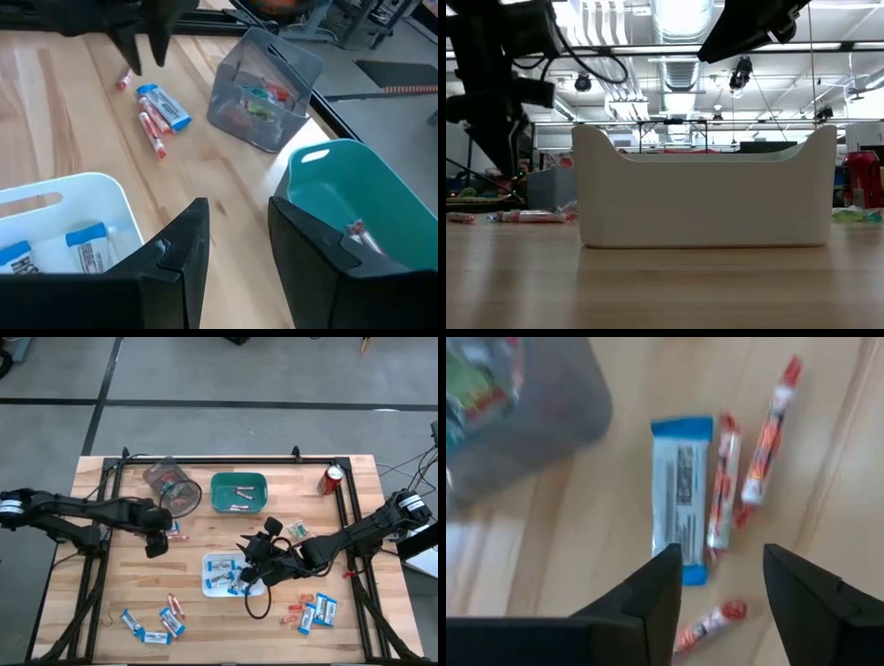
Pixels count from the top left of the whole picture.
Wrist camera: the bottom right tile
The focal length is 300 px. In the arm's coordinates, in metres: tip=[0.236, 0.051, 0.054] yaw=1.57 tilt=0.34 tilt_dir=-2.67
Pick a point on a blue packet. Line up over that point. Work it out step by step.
Blue packet: at (680, 511)
Going straight down, the gripper lands at: (731, 535)
Offset right in the picture ≈ -0.027 m
Offset up in the picture ≈ 0.013 m
Picture right, in the arm's axes = (cos(yaw), sin(yaw)) = (cos(1.57), sin(1.57)) = (0.001, 1.000)
Picture up, in the arm's axes = (-sin(yaw), cos(yaw)) = (-1.000, 0.001)
Move = offset right · picture right + offset up · picture up = -0.027 · (0.001, 1.000) + 0.013 · (-1.000, 0.001) = (-0.013, -0.027) m
Target = tip + move = (0.236, 0.051) + (-0.013, -0.027) = (0.223, 0.024) m
Length of the move = √((-0.013)² + (-0.027)²) = 0.030 m
Lined up to begin with (within 0.02 m)? 0.030 ≥ 0.02, so no
